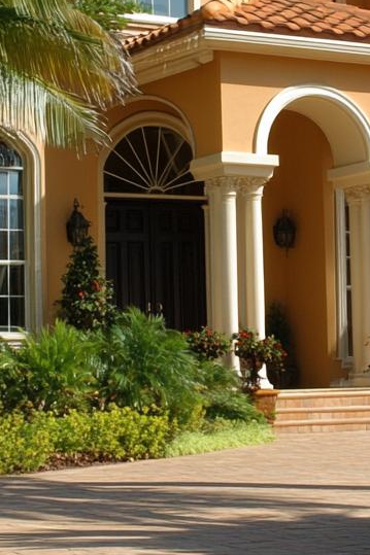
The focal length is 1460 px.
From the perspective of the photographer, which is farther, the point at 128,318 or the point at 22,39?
the point at 128,318

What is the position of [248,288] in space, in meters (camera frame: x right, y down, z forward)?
(0.82, 0.14, 18.84)

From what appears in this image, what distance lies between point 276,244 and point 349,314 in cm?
171

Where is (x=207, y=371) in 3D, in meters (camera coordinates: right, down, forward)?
(0.27, 1.10, 17.40)

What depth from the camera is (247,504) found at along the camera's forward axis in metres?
12.2

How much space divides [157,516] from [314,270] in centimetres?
1046

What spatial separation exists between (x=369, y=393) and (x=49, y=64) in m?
7.73

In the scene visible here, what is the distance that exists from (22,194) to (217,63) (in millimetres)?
3307

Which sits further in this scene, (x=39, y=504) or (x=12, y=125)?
(x=12, y=125)

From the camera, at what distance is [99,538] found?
1063 centimetres

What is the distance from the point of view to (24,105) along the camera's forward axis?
1428 cm

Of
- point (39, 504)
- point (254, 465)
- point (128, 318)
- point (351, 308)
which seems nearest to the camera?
point (39, 504)

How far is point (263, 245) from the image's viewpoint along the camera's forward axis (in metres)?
22.1

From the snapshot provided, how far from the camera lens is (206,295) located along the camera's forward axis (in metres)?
21.3

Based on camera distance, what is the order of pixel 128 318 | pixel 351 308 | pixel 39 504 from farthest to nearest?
pixel 351 308 > pixel 128 318 > pixel 39 504

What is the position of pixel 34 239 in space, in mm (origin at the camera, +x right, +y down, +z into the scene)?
(-2006, -515, 19626)

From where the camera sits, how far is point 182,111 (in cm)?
1949

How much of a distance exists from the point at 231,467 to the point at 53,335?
11.4ft

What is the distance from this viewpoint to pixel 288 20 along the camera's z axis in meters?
19.1

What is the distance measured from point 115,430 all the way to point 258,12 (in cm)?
646

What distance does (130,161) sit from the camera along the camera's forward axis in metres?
21.1

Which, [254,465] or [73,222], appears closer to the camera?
[254,465]

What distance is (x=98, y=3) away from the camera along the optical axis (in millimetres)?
18887
